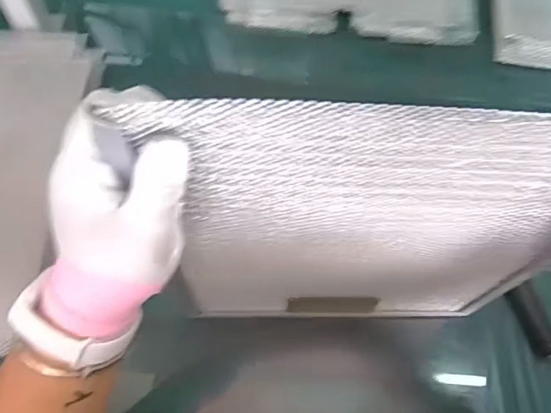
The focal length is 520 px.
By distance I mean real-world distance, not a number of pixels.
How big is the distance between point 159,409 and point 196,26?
69.3cm

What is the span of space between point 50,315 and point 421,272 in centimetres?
28.5

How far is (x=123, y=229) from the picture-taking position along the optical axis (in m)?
0.25

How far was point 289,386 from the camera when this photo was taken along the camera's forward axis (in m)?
0.72

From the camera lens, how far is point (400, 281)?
44.6 cm

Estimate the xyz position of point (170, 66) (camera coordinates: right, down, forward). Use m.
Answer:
(-0.201, -0.271, 1.011)

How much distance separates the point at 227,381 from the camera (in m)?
0.69

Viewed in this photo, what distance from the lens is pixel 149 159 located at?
23.5cm

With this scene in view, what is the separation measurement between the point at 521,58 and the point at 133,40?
679 mm

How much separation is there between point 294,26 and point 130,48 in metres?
0.46

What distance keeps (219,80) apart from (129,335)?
0.80m

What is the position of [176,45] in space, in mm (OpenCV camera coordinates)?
(-187, -309, 997)

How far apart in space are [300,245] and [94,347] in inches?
6.52

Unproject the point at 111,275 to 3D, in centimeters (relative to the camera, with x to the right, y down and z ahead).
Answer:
(-8.2, 3.5, 26.5)

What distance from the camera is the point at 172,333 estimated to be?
0.66 meters

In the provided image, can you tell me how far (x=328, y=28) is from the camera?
638 millimetres

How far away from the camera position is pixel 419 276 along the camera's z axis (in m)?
0.44

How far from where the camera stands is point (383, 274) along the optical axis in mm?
440
